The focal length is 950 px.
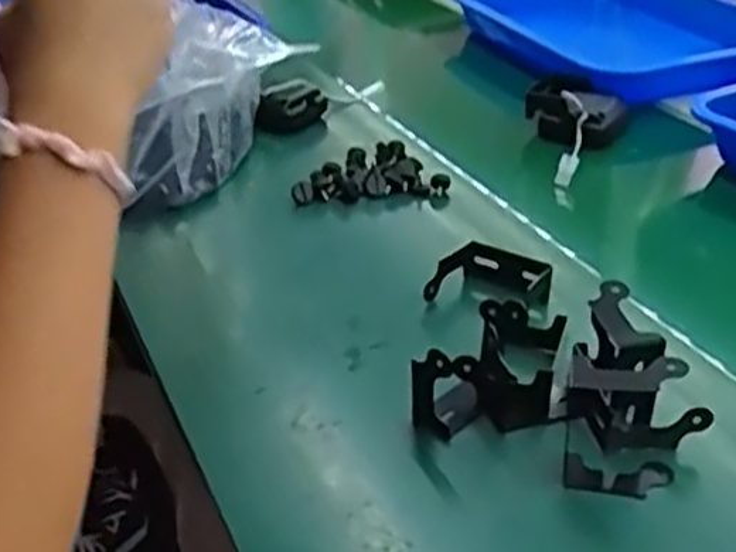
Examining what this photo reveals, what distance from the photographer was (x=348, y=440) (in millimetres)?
497

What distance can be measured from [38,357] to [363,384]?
19.9 centimetres

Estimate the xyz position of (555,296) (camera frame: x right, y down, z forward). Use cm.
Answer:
(11.9, 1.3, 60.7)

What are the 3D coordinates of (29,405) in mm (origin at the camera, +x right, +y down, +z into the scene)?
(-135, 51, 379)

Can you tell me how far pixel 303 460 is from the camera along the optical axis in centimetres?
48.3

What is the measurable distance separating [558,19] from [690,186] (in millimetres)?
440

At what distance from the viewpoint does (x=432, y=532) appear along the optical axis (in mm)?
437

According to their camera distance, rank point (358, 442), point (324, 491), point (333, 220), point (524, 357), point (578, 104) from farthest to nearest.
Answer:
point (578, 104) → point (333, 220) → point (524, 357) → point (358, 442) → point (324, 491)

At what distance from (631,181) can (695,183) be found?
56 millimetres

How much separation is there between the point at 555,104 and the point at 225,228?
325mm

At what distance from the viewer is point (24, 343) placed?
15.12 inches

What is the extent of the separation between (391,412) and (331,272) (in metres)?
0.179

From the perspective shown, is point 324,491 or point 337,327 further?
point 337,327

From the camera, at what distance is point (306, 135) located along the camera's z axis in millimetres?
848

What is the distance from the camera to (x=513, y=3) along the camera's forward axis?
1.178 meters

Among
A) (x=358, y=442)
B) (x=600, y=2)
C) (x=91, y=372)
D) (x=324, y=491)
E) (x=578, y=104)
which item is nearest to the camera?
(x=91, y=372)

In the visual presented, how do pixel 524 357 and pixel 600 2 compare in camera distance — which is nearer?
pixel 524 357

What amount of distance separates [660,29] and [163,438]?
830 mm

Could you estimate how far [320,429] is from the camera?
1.652 ft

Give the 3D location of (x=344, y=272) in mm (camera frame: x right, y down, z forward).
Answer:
(-16, -2, 659)

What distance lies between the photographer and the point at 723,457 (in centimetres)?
48.8

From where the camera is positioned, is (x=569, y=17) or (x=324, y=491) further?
(x=569, y=17)

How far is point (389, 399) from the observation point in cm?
52.4
